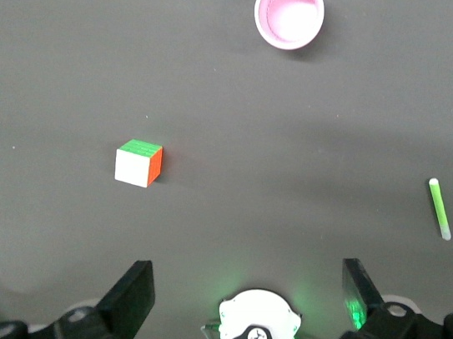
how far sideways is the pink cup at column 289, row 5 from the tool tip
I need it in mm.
41 mm to the right

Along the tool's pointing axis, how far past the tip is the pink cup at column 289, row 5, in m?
about 0.351 m

